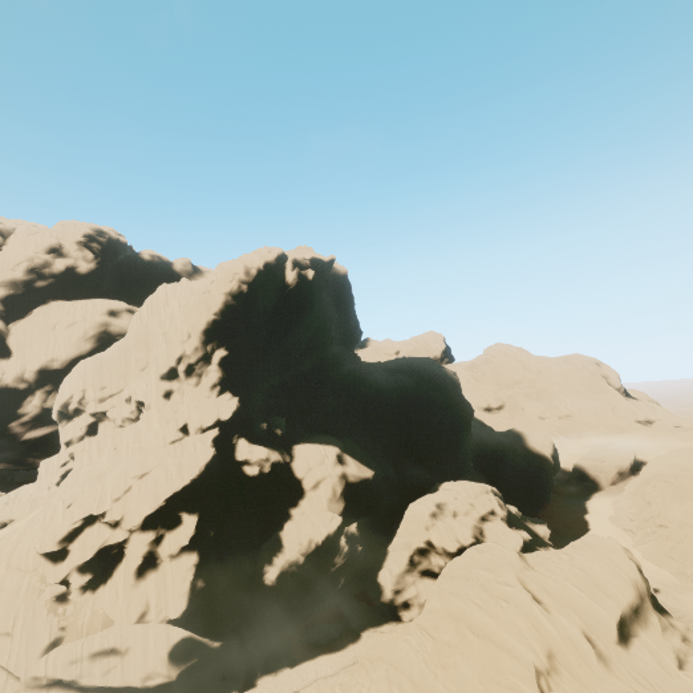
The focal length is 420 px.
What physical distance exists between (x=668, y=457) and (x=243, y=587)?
52.4 m

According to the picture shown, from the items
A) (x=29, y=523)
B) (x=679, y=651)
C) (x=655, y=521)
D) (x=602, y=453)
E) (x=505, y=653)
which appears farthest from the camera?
(x=602, y=453)

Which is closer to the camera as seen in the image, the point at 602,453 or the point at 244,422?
the point at 244,422

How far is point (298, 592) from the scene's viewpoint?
40.8m

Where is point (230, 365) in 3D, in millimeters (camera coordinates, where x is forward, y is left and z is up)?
(49066, 13675, -2392)

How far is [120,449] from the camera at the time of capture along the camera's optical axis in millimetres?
51624

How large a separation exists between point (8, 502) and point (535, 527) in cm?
6771

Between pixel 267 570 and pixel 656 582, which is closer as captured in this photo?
pixel 267 570

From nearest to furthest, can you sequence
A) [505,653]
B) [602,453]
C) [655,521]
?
[505,653] < [655,521] < [602,453]

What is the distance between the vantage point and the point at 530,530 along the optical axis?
173 ft

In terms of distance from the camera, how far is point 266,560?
39.9 metres

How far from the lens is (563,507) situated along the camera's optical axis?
2618 inches

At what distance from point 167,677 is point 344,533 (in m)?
19.1

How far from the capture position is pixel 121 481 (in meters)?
41.8

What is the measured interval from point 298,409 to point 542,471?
1618 inches

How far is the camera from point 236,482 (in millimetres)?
43272

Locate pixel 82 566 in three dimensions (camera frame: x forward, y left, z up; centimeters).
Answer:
(3830, 2492, -2081)

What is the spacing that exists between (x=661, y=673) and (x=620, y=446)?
65.5 meters

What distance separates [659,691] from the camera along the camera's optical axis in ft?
69.5

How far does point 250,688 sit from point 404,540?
19272 mm

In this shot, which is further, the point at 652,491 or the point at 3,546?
the point at 652,491

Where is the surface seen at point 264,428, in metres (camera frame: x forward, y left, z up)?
(48.03, 9.47, -9.50)

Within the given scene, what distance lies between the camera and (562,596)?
25294 millimetres
